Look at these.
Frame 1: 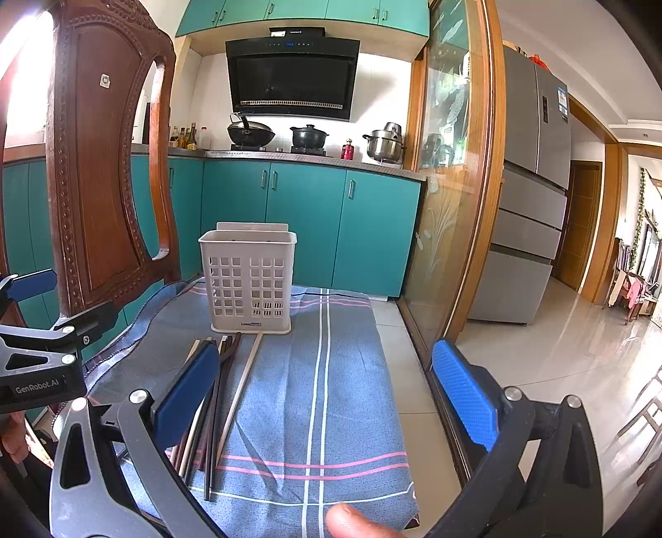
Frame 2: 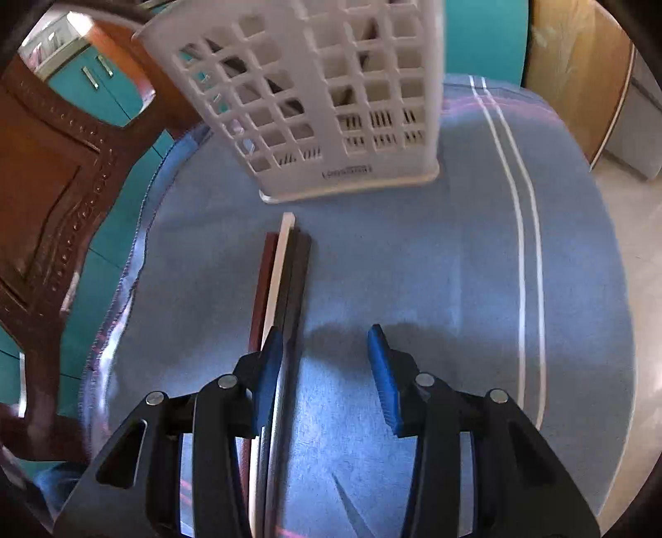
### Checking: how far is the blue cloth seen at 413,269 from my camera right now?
5.4 inches.

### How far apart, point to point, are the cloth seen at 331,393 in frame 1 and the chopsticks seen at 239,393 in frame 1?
4.4 inches.

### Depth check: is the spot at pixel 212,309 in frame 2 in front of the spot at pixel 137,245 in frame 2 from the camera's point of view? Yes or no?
Yes.

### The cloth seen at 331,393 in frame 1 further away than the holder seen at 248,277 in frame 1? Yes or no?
No.

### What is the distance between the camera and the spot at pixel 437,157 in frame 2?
6.4 inches.

